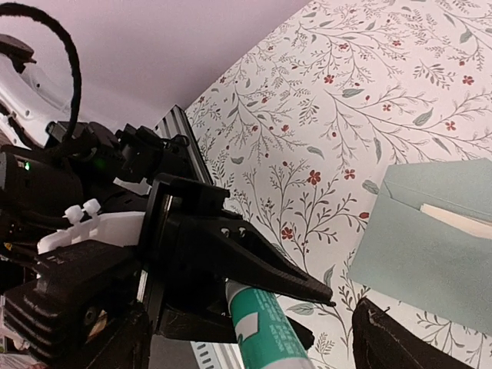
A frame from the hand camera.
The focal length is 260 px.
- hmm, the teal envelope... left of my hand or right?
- Right.
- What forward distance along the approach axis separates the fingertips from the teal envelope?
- 9.6 cm.
